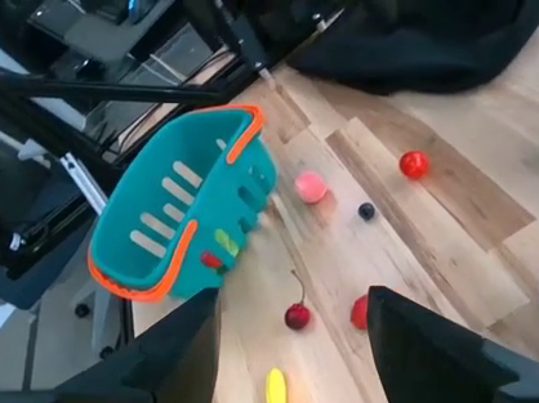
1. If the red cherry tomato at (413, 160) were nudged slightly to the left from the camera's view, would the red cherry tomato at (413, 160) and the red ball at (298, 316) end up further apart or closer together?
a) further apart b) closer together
b
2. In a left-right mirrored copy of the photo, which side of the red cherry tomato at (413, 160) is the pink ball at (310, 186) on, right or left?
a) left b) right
b
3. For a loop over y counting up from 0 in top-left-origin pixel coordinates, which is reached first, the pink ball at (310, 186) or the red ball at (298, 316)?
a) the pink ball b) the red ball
a
